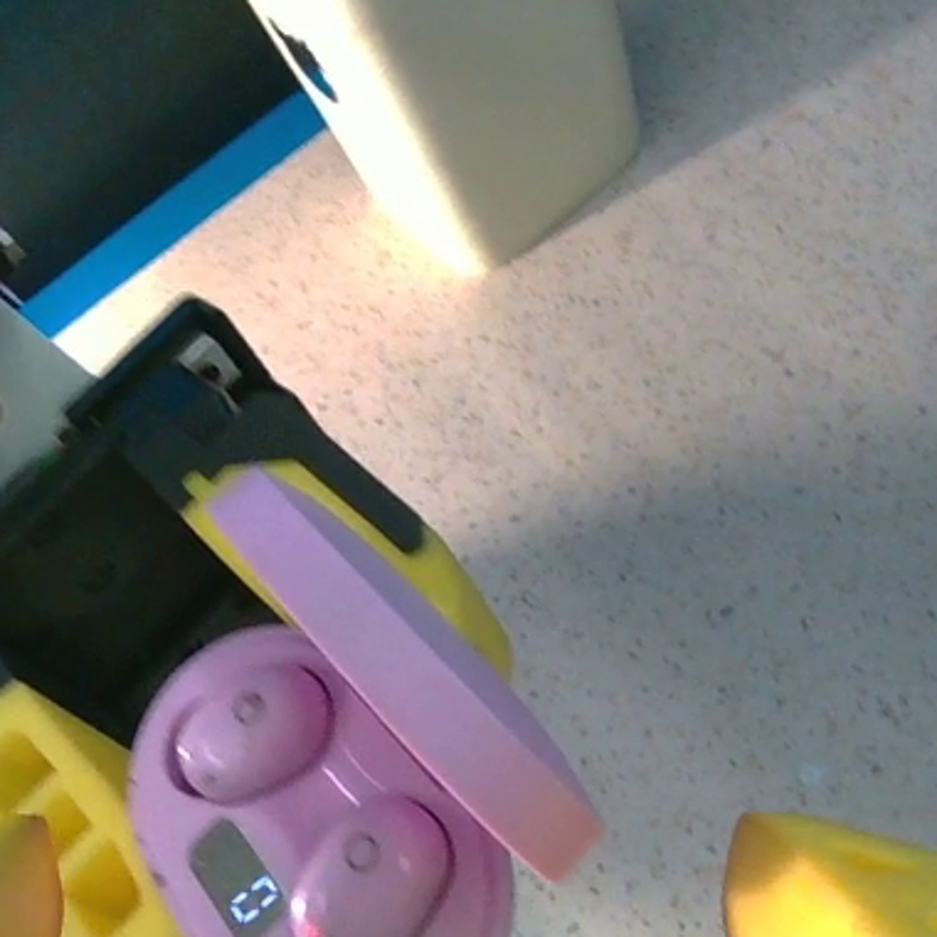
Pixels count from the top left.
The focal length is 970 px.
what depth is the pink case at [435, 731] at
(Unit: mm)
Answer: The pink case at [435, 731] sits about 88mm away.
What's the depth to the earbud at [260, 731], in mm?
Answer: About 124mm from the camera.
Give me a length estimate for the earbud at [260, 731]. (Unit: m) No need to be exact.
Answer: Roughly 0.02m.
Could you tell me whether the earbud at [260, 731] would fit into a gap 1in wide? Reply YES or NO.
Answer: YES
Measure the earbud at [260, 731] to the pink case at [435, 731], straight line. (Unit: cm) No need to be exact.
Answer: I get 4cm.
